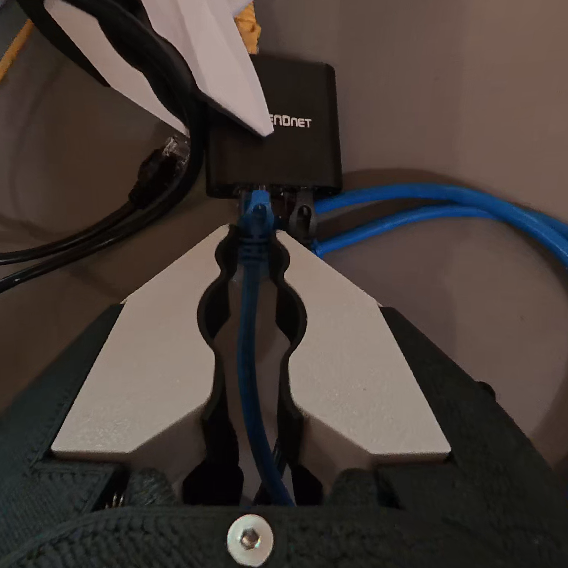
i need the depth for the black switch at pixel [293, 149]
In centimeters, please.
~14.8 cm
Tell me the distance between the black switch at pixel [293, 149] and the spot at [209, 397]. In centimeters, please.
~10.5 cm
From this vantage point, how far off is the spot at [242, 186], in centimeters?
~14.5 cm
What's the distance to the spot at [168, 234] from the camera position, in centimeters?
~19.3 cm
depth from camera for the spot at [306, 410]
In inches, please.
~2.9 in
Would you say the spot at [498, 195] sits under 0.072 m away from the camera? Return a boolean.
false
